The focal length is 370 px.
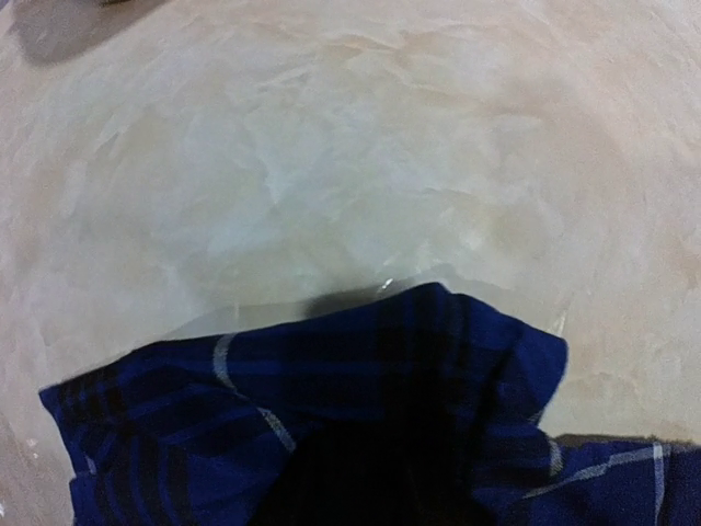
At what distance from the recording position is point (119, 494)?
9.8 centimetres

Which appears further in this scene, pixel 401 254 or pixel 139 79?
pixel 139 79

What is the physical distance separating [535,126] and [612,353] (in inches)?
3.06

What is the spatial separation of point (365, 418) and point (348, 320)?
0.027 metres

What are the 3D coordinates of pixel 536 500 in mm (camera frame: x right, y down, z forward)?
(56, 72, 88)

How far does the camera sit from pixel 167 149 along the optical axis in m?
0.123

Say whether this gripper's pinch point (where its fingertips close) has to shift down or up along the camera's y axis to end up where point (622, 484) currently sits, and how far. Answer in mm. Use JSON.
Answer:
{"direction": "down", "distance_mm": 19}

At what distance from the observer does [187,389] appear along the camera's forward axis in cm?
10.4

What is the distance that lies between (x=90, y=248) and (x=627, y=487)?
20.8cm

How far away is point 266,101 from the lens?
0.399ft

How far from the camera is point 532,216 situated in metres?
0.105

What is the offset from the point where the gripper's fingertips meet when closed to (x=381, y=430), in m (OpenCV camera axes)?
(0.007, -0.007, 0.001)

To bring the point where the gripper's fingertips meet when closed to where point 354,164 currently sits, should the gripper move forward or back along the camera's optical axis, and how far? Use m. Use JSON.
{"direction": "forward", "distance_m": 0.020}

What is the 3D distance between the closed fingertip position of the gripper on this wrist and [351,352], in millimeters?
29

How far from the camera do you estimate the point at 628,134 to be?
0.347ft

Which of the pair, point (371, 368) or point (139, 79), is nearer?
point (371, 368)

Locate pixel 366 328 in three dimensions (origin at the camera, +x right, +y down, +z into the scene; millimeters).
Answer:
(4, 18, 98)

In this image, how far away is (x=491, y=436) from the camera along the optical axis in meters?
0.091

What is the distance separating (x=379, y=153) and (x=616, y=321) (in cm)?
9.2

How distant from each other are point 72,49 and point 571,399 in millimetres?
281

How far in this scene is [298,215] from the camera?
112 millimetres

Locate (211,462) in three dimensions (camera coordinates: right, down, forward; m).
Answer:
(-0.044, 0.062, 0.099)

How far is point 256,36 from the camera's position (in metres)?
0.128

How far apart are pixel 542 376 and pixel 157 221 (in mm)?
133
